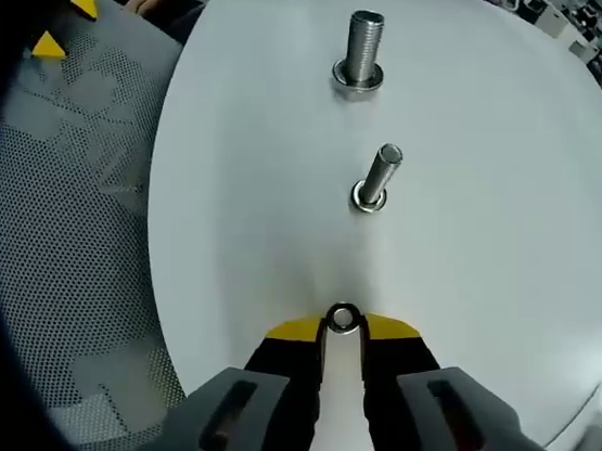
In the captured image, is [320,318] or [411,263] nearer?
[320,318]

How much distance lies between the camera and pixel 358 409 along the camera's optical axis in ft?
0.365

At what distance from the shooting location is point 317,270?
5.07 inches

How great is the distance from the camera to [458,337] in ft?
0.363

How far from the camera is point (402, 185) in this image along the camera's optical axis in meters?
0.131

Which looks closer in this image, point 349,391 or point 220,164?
point 349,391

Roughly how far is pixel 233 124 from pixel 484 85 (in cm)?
23.5

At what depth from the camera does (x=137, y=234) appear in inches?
6.42

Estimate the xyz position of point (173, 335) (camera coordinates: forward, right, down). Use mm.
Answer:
(132, -94, 78)

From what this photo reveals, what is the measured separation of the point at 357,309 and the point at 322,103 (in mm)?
137

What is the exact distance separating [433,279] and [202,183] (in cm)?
16.2

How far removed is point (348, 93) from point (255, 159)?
83mm

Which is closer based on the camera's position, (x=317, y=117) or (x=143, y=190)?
(x=317, y=117)

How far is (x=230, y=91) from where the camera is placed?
6.25 inches

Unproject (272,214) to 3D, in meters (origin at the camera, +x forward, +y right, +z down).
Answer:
(0.137, -0.017, -0.007)

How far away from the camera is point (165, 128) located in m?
0.161

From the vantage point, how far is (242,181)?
0.143 meters

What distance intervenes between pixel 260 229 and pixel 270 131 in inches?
2.62

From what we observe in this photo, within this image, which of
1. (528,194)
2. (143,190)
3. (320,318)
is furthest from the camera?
(143,190)

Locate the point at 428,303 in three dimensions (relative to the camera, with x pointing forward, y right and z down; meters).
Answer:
(0.118, 0.076, 0.048)

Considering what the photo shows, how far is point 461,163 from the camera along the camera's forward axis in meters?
0.129

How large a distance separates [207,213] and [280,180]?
0.173ft

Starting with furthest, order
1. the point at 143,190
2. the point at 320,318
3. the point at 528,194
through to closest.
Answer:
the point at 143,190, the point at 528,194, the point at 320,318
